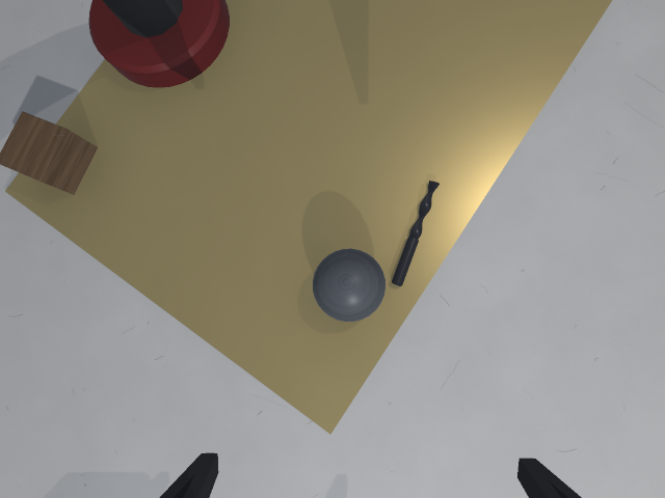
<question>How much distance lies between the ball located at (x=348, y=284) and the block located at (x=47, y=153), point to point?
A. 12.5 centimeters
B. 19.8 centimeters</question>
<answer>B</answer>
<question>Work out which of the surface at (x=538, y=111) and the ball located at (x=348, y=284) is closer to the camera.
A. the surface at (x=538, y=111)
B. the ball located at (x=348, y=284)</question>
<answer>B</answer>
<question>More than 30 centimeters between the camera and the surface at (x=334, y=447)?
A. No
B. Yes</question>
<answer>A</answer>
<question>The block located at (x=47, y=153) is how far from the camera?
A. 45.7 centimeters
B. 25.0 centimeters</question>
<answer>B</answer>
